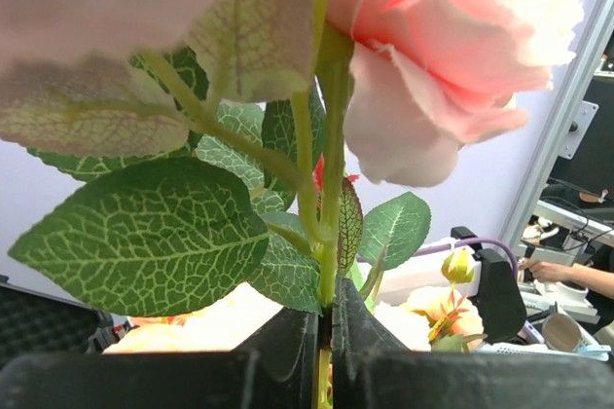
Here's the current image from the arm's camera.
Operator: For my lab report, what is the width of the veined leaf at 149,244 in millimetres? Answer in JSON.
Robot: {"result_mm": 41}
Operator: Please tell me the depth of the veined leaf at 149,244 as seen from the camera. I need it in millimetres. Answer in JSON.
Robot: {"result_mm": 87}
